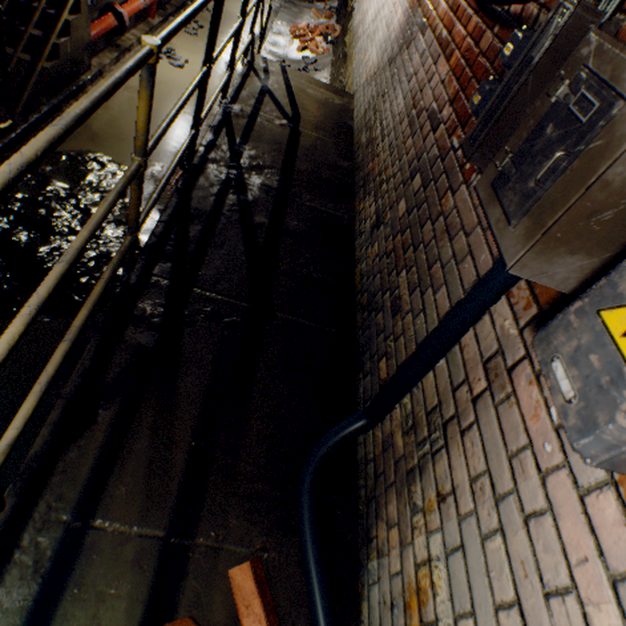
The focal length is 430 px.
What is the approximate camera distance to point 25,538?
1.56 meters

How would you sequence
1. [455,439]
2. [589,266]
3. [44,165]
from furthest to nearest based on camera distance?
[44,165], [455,439], [589,266]

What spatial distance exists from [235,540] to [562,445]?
1.31m

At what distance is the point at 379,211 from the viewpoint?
9.63 ft

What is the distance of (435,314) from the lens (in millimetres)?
1808

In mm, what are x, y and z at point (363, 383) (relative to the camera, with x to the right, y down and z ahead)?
(281, 375, 2382)

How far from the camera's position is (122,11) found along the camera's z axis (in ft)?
17.7

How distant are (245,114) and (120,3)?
3.76 m

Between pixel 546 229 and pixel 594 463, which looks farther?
pixel 546 229

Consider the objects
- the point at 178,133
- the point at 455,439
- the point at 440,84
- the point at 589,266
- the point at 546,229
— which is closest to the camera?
the point at 546,229

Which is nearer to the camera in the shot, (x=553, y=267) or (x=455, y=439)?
(x=553, y=267)

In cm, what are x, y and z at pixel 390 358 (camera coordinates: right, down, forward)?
(38, 21, 213)

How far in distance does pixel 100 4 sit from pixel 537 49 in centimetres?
588

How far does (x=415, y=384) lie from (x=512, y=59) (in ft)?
4.18

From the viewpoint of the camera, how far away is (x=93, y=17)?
5198 mm

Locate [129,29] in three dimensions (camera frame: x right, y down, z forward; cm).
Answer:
(-277, -431, 612)

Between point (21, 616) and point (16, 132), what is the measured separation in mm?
4160

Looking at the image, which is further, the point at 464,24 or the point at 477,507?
the point at 464,24

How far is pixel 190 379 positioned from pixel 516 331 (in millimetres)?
1501

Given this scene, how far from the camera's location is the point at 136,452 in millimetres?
1846

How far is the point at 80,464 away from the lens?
1747mm

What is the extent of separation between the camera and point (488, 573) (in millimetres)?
1186

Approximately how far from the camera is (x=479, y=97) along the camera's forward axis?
5.24 ft
